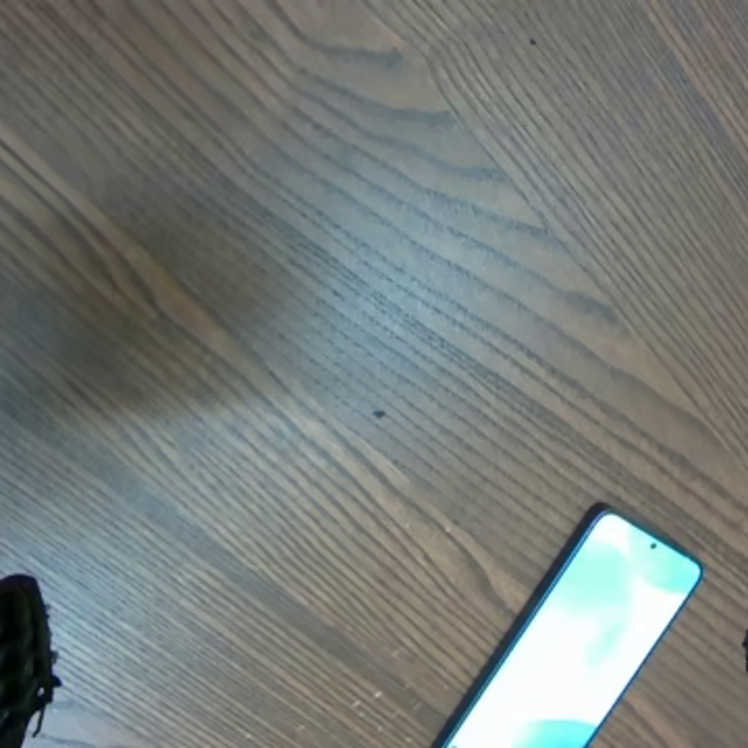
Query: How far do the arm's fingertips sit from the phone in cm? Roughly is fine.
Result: Around 28 centimeters
